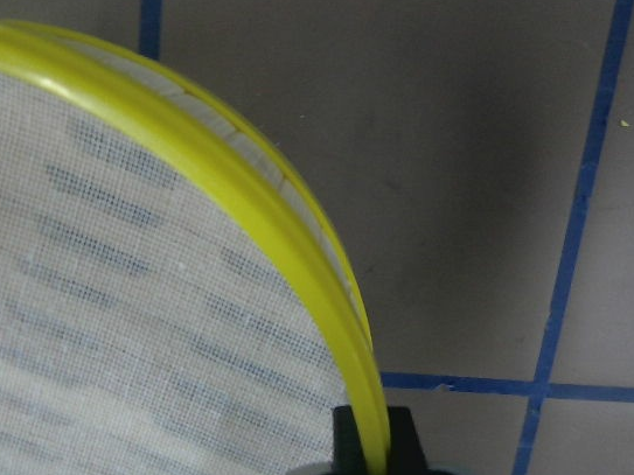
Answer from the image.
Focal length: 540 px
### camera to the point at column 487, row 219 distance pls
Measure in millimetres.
297mm

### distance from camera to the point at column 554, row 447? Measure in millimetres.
335mm

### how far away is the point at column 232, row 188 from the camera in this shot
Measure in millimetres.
105mm

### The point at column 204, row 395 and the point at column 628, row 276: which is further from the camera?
the point at column 628, row 276

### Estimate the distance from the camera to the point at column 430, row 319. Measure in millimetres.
309mm

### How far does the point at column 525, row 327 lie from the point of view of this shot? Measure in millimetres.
314mm

